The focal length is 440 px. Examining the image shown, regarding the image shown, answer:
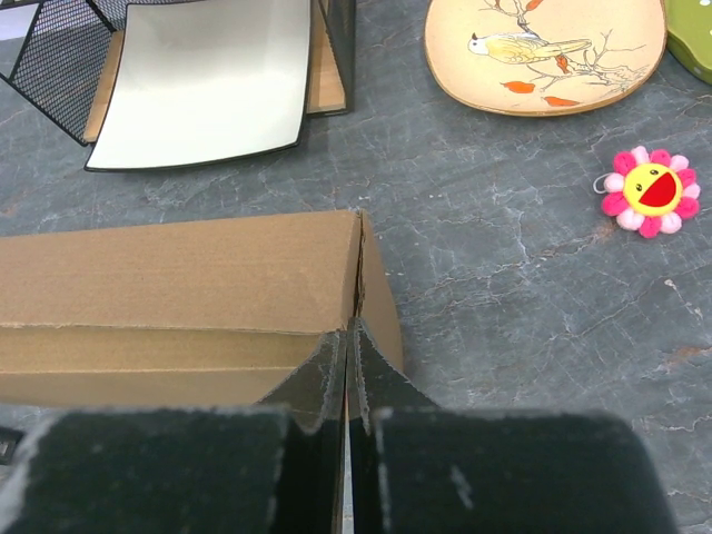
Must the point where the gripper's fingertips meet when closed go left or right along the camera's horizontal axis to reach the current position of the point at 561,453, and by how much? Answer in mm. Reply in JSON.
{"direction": "right", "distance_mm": 17}

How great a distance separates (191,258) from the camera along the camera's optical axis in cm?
16.6

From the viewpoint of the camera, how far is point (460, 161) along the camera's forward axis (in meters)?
0.372

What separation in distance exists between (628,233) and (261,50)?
369mm

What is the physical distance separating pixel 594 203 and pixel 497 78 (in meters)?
0.140

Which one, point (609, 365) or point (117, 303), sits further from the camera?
point (609, 365)

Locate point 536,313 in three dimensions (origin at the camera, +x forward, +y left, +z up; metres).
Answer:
(0.316, -0.133, -0.033)

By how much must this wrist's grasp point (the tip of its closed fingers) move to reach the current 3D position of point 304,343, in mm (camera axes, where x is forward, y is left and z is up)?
(-9, 14, -3)

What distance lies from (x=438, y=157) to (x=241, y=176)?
18.4 centimetres

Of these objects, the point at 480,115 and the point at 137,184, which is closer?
the point at 480,115

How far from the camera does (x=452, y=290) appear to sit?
1.097ft

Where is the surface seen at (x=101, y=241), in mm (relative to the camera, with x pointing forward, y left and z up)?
(188, 110, 11)

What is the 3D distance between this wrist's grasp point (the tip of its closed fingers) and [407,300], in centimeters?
19.4

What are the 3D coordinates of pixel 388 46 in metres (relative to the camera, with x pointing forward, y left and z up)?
(0.435, -0.035, 0.224)

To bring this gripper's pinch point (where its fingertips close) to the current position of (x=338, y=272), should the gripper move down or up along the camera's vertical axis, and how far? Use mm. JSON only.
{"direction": "up", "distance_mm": 19}

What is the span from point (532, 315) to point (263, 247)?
0.747 ft

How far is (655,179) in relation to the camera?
1.020ft

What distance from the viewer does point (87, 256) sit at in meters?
0.182

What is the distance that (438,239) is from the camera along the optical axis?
35.1 cm

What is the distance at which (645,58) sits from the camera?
0.347m

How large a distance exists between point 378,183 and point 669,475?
0.952 ft

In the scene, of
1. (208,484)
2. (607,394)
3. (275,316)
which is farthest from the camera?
(607,394)

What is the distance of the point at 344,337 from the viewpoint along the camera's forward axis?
12.4 centimetres

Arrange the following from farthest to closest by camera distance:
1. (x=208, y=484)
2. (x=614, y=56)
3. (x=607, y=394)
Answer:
1. (x=614, y=56)
2. (x=607, y=394)
3. (x=208, y=484)

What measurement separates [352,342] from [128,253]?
4.39 inches

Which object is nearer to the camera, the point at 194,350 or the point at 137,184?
the point at 194,350

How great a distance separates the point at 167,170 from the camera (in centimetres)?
43.5
